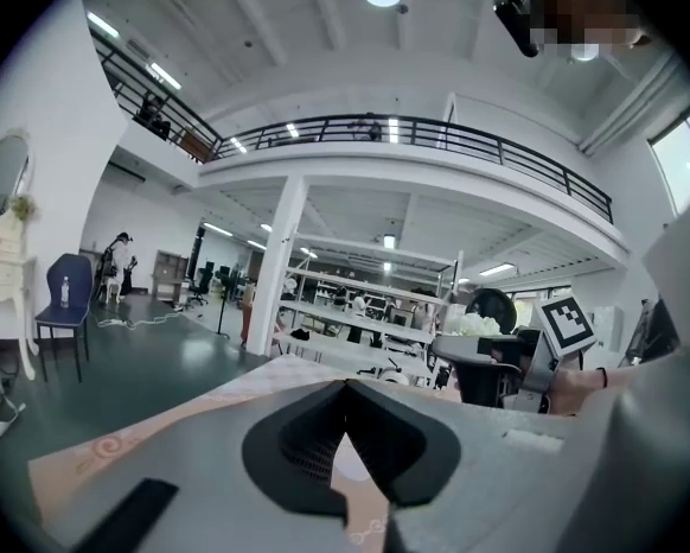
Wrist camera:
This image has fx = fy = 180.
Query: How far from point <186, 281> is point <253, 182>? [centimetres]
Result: 337 cm
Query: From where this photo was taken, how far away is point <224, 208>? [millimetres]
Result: 4223 mm
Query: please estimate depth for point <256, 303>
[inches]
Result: 80 in
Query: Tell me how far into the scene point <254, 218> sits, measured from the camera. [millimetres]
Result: 4678 mm
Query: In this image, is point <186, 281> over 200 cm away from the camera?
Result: yes
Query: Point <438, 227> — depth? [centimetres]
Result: 309 cm
